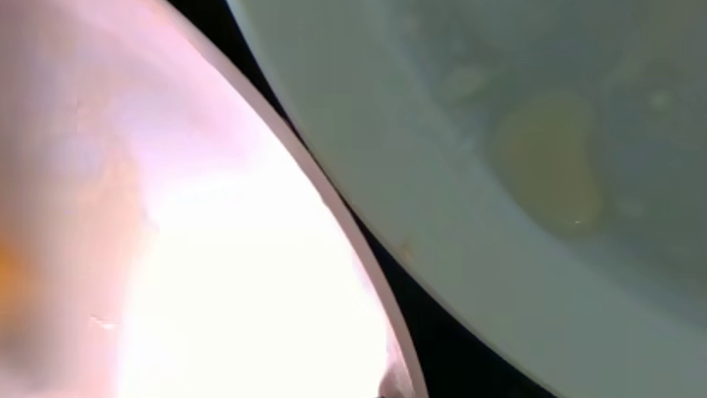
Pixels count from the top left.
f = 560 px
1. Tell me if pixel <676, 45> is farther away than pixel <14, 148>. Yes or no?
No
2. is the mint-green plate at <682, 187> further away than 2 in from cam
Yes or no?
Yes
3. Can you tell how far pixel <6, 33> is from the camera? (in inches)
3.7 in from the camera.
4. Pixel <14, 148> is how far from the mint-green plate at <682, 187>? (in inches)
It comes to 4.3 in.
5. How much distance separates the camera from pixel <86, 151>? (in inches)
It's about 3.8 in away.
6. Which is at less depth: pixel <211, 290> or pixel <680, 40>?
Looks like pixel <680, 40>.
